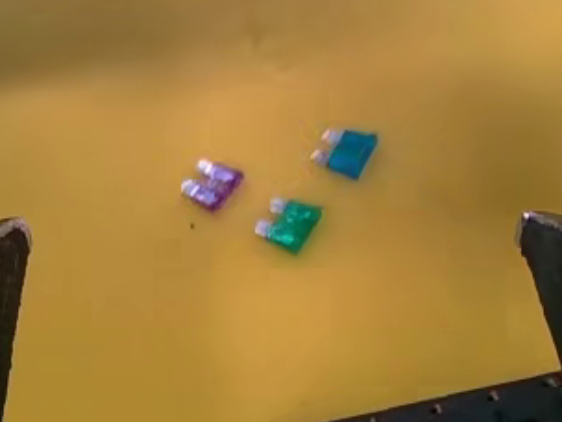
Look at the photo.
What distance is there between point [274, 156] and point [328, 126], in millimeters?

22 mm

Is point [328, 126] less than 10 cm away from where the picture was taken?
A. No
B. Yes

A.

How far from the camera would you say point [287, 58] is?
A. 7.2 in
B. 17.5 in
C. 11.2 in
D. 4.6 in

C.

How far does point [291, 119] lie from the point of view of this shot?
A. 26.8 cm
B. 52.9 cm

A.

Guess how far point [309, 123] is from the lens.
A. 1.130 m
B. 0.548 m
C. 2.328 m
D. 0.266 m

D.

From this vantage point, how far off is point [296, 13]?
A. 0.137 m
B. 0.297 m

B.

